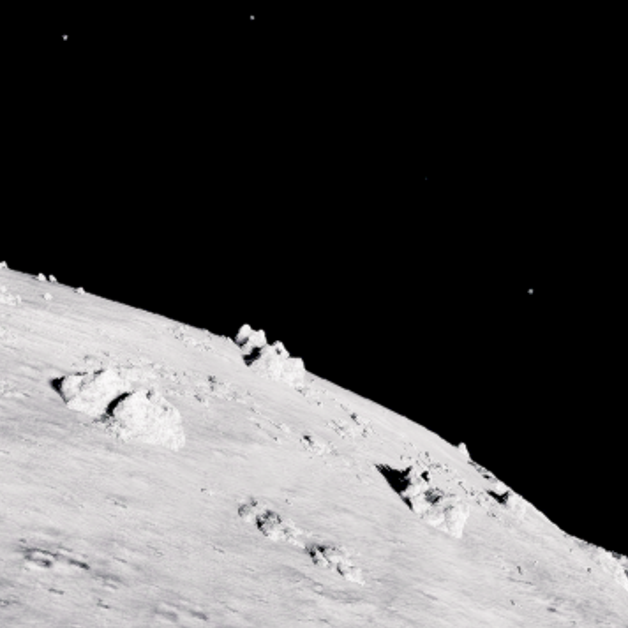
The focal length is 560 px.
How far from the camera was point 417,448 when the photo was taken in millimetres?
64570

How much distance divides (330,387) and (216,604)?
4965 cm

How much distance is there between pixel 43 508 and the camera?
1870 cm

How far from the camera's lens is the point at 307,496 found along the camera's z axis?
33.3m

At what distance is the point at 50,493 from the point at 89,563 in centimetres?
437

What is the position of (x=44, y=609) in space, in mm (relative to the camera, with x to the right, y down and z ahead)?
(-7098, 7848, 13733)

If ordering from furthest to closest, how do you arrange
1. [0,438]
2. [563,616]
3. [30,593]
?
[563,616], [0,438], [30,593]

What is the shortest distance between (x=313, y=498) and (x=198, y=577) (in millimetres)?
15100

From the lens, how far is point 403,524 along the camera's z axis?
37088 mm

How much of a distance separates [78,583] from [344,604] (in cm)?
1175

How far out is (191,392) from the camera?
4106 cm

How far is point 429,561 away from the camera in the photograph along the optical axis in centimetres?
3300

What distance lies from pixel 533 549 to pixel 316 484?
2845 centimetres

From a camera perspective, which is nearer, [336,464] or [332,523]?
[332,523]

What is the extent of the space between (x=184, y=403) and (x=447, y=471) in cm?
3616

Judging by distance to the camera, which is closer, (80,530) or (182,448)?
(80,530)

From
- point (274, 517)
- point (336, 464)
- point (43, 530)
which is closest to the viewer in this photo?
point (43, 530)

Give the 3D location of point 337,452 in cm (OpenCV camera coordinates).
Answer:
(190, 1151, 4472)

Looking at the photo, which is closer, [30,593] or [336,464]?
[30,593]

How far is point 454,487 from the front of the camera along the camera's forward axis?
57927 mm

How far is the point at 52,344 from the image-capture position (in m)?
38.0

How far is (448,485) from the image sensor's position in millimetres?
57133

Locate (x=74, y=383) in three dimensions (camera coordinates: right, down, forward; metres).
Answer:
(-13.01, 3.98, 29.91)
